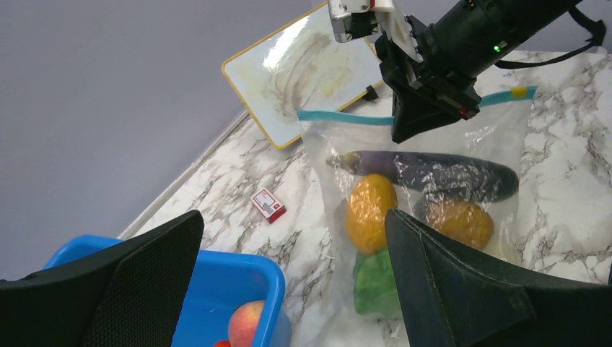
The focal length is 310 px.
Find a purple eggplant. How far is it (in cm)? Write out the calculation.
Pixel: (457, 176)
Opposite edges: (419, 190), (425, 153)
Span in the image = √((425 − 419)² + (190 − 153)²) = 37 px
True span ≈ 4.4 cm
Depth = focal length × true span ÷ span in the image = 310 × 4.4 ÷ 37 = 36.9 cm
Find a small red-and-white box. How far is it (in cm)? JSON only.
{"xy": [266, 202], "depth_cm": 56.1}
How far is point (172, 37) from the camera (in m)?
0.631
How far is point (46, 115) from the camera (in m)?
0.509
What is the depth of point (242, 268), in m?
0.361
